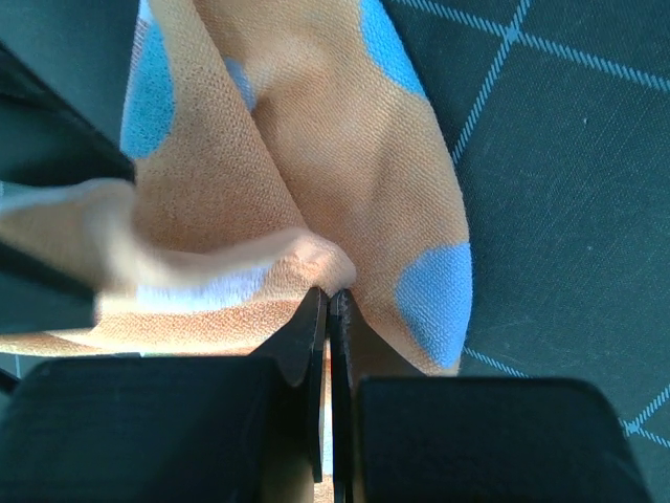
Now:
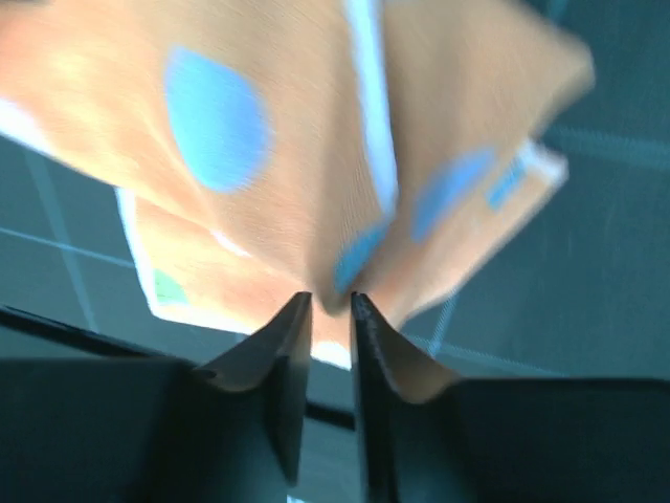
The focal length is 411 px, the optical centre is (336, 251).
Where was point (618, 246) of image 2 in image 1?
out of view
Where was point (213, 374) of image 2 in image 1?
on the gripper
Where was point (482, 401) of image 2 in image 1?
on the gripper
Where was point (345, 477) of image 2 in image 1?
out of view
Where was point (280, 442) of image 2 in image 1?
on the gripper
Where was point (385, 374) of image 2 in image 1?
on the gripper
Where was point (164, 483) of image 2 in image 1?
on the gripper
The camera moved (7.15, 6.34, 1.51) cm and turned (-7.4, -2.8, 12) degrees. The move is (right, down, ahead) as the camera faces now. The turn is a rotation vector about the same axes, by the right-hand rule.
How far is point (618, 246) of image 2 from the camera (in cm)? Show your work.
Match in image 1: out of view, so can't triangulate
Depth: about 15.2 cm
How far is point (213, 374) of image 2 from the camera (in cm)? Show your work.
Match in image 1: it moves with the camera, so can't triangulate
Depth: about 7.0 cm
